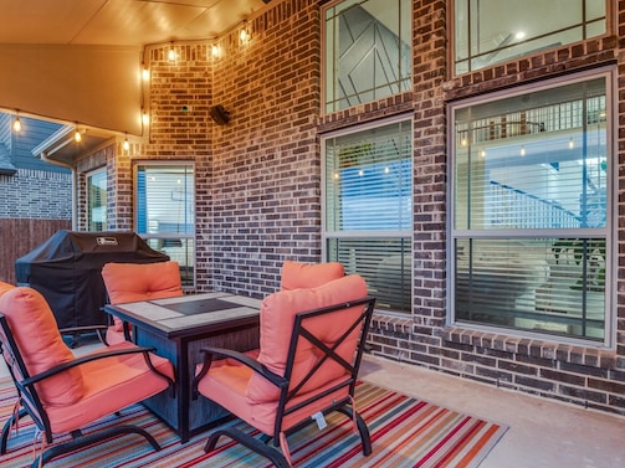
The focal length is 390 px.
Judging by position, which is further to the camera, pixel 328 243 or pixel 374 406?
pixel 328 243

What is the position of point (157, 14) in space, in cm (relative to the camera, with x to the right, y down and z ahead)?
(-184, -260, 460)

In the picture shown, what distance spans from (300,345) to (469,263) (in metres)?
2.27

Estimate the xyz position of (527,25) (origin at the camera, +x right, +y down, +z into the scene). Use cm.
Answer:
(171, -167, 337)

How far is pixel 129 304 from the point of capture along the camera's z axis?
10.2 ft

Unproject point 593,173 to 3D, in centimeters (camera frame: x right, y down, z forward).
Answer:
(202, -44, 305)

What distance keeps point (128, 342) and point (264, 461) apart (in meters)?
1.43

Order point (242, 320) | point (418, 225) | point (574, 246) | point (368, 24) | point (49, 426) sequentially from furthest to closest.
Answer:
point (368, 24) → point (418, 225) → point (574, 246) → point (242, 320) → point (49, 426)

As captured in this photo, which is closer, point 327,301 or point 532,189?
point 327,301

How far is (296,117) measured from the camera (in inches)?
184

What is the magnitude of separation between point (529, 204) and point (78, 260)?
446cm

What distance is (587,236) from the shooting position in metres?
3.02

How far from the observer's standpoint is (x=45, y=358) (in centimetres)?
183

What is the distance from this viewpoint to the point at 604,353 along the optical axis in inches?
112

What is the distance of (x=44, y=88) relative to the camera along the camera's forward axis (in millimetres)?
4593

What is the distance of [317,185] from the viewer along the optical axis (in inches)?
179

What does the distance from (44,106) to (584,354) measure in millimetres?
5923

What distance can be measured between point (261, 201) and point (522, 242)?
2951 millimetres

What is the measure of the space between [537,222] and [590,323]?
0.82 metres

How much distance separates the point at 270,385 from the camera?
1838mm

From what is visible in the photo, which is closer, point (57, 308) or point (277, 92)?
point (57, 308)

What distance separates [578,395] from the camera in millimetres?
2968

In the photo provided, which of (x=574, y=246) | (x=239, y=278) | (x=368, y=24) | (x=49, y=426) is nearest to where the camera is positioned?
(x=49, y=426)
